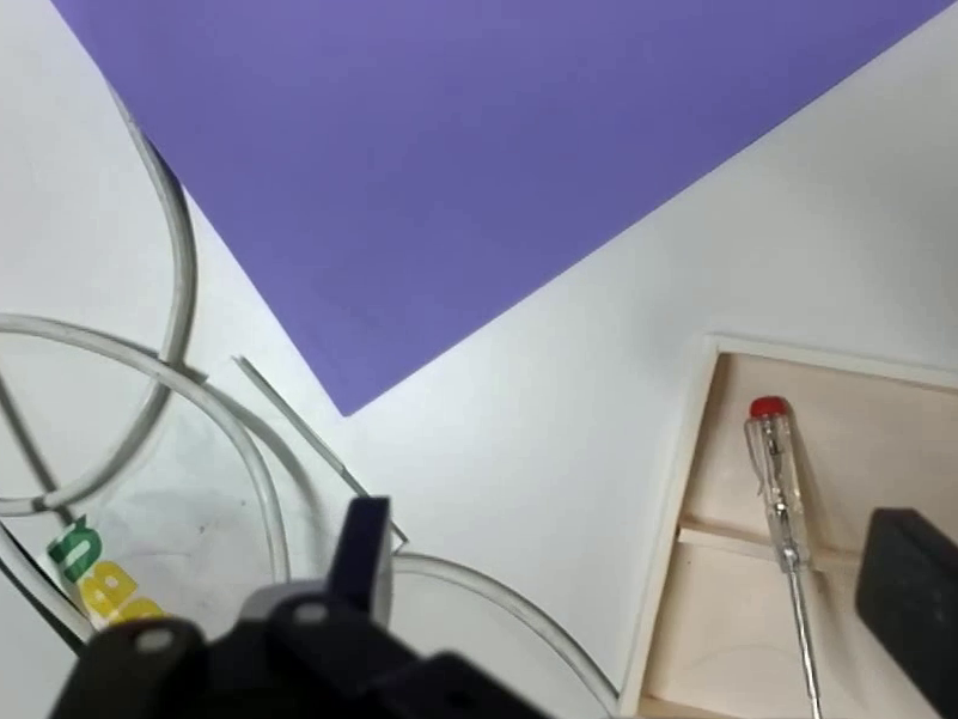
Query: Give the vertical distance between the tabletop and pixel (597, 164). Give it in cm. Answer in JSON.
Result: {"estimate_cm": 0.0}
